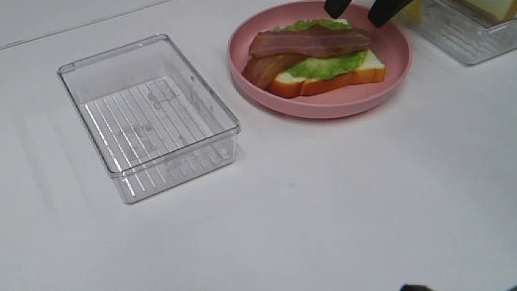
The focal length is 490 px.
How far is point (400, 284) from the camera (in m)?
0.399
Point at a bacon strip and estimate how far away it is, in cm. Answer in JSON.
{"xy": [319, 42], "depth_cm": 56.0}
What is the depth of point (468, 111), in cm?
52.9
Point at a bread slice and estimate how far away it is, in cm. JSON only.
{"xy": [288, 86], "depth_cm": 54.5}
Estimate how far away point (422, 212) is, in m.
0.446
